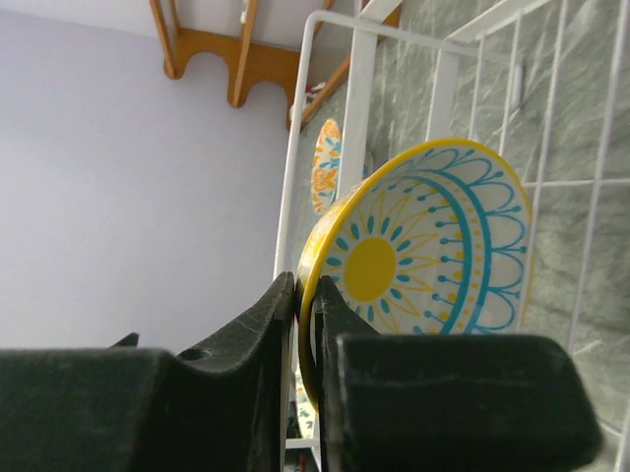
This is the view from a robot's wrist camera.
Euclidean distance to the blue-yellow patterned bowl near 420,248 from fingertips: 6.0 cm
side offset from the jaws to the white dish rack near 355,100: 2.2 cm to the right
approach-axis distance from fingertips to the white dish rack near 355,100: 12.1 cm
